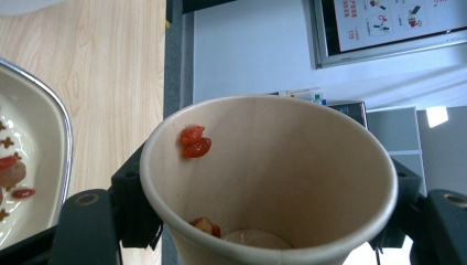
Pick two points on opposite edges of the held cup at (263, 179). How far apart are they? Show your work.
Physical size ≈ 7.1 cm
Edge pixels: (140, 179), (397, 179)
Size in pixels = 397 - 140 = 257 px
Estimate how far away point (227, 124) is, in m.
0.110
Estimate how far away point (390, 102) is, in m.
1.704
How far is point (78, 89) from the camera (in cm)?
32.0
